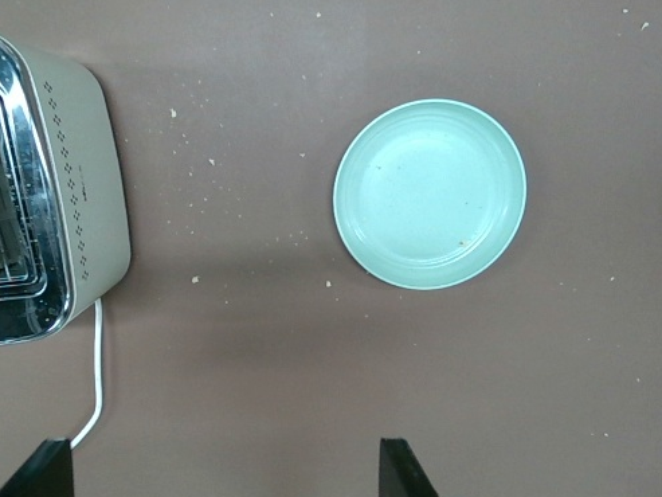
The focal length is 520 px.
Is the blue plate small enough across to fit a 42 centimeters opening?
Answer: yep
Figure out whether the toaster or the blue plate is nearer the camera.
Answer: the toaster
